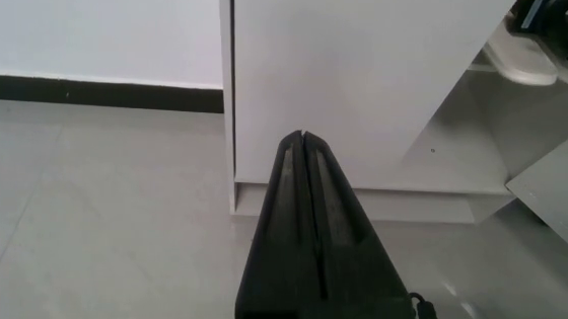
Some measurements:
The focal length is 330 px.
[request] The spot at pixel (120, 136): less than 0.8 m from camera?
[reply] Yep.
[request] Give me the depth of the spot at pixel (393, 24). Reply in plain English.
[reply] 0.255 m, roughly.
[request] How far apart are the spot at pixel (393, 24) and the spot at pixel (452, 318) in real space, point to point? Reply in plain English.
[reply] Somewhere around 0.446 m.
